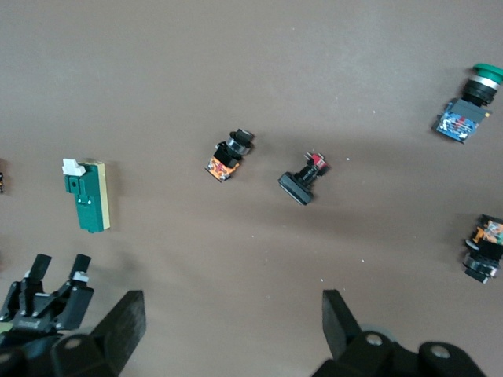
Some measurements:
whats the distance gripper tips -> the orange-backed button seen at (228,153)
Options: 46.8 centimetres | 28.4 centimetres
Answer: 28.4 centimetres
How far am I from the green-capped button seen at (467,107), measured at the fingertips?
Options: 88.8 centimetres | 32.9 centimetres | 145.8 centimetres | 54.0 centimetres
Answer: 32.9 centimetres
From the wrist camera, does the black-capped button seen at (301,181) show up left or right of the gripper?
Options: right | left
Answer: right
Distance and direction, both horizontal and vertical, from the gripper's aim to the load switch?
Options: left 26.4 centimetres / up 0.7 centimetres | right 26.4 centimetres / up 0.7 centimetres
Answer: left 26.4 centimetres / up 0.7 centimetres
Would the gripper still be short of the load switch after advancing 66 centimetres in the direction it points?
Options: Yes | No
Answer: No
If I want the jaws centered on the black-capped button seen at (301,181) vertically in the wrist view, how far up or down do I go?
Options: down 4.2 centimetres | up 4.2 centimetres
Answer: up 4.2 centimetres
